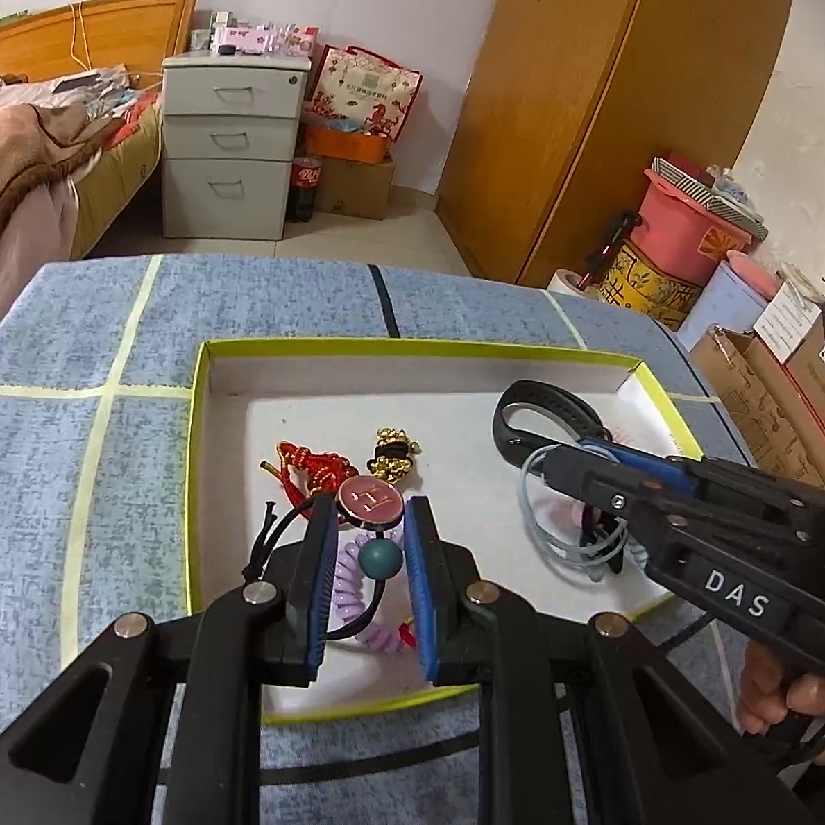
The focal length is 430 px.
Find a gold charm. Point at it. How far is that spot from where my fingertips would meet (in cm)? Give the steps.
Where the fingertips would meet: at (367, 511), depth ≈ 13.1 cm
Gold charm: at (395, 450), depth ≈ 18.4 cm
Forward = object depth - fingertip depth = 18.4 - 13.1 = 5.3 cm
Right of the fingertips ≈ 1.2 cm
Down from the fingertips ≈ -1.3 cm
Straight-line distance = √(forward² + right² + down²) = √(5.3² + 1.2² + (-1.3)²) = 5.6 cm
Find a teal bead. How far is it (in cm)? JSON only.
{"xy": [380, 557], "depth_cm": 11.8}
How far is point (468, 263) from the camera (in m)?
1.38
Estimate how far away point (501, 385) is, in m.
0.24
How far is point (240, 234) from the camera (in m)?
1.21
